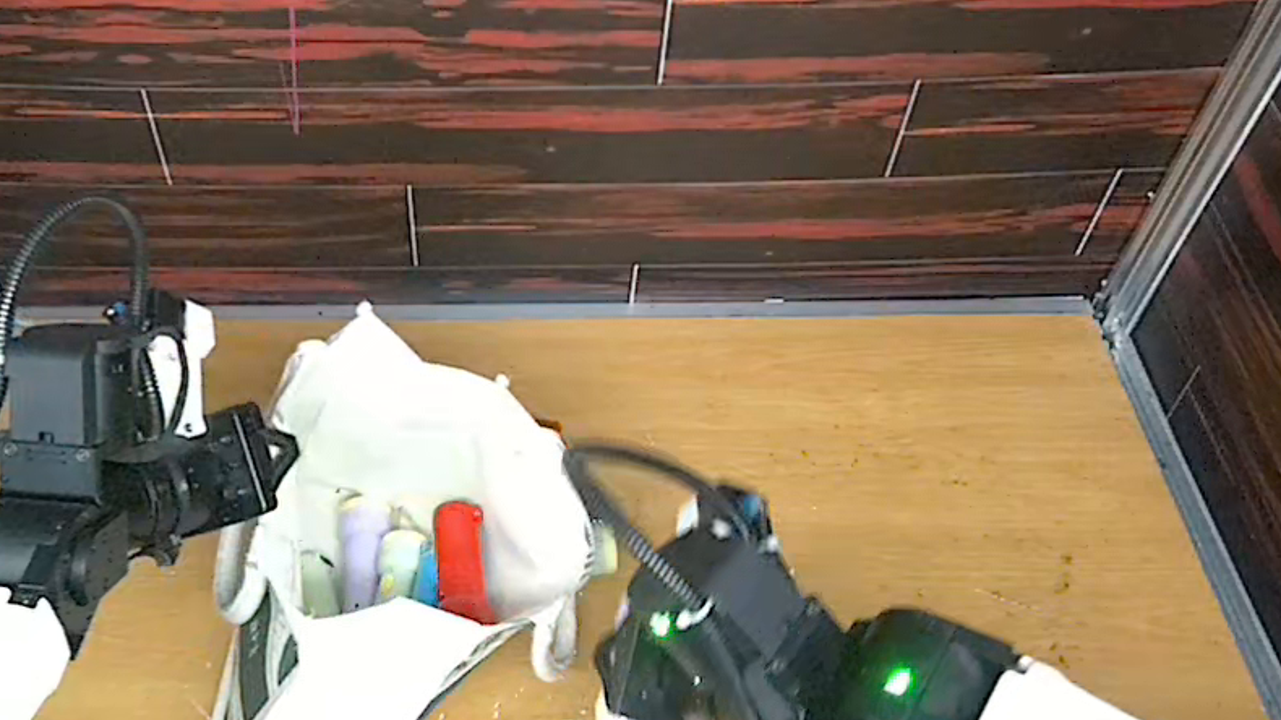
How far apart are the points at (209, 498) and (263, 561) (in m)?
0.069
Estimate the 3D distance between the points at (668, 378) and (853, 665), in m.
0.638
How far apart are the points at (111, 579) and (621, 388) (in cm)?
66.4
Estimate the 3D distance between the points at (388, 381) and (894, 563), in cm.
49.1
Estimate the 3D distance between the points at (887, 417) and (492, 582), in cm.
45.5
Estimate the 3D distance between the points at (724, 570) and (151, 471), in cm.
31.3
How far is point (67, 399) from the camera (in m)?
0.579
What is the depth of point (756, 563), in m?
0.558
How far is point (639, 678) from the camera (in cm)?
66.2
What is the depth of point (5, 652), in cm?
50.1
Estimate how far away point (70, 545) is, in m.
0.541
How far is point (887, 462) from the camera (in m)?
1.095
